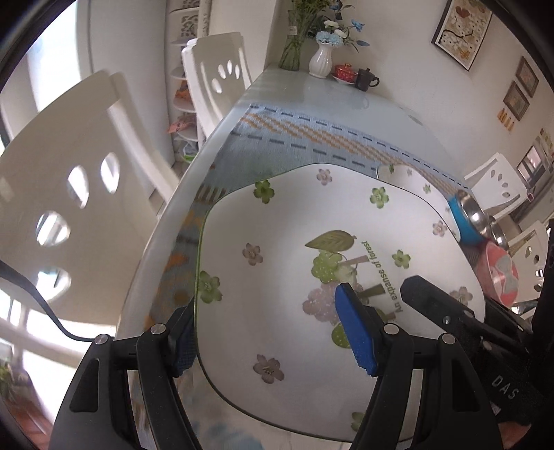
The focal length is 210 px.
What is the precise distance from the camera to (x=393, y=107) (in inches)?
26.65

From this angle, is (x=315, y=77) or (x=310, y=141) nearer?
(x=310, y=141)

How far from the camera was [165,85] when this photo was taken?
0.743 meters

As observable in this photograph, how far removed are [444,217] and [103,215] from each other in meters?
0.526

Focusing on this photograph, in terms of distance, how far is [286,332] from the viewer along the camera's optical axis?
0.109m

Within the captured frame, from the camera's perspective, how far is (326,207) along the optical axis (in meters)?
0.158

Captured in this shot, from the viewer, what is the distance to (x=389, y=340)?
2.42 inches

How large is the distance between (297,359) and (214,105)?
503 mm

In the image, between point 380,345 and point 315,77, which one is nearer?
point 380,345

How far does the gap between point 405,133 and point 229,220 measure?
0.654 meters

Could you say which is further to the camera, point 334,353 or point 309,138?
point 309,138

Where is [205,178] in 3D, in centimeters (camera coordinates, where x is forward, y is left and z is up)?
(26.3, 9.1, 7.0)

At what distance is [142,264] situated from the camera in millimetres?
188

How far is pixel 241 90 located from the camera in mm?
540

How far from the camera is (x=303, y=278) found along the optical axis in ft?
0.431

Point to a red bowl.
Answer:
(499, 273)

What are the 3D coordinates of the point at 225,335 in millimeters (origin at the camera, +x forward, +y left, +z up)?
(89, 23, -49)

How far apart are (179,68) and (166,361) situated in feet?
3.545
